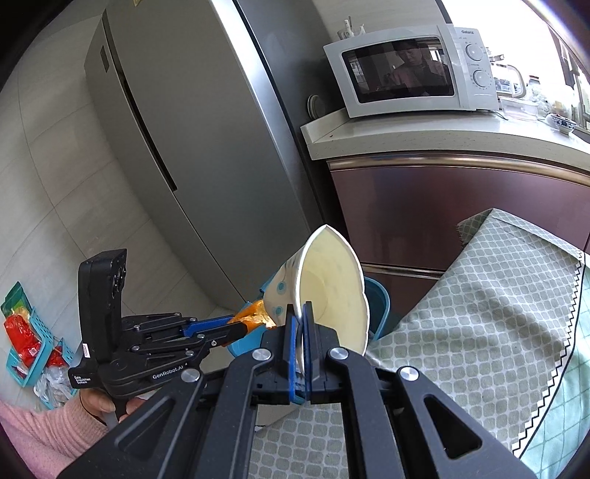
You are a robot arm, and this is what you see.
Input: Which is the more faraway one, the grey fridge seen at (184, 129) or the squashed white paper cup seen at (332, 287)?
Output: The grey fridge.
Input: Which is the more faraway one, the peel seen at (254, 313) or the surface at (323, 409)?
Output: The peel seen at (254, 313).
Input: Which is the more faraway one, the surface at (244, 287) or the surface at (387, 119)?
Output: The surface at (244, 287).
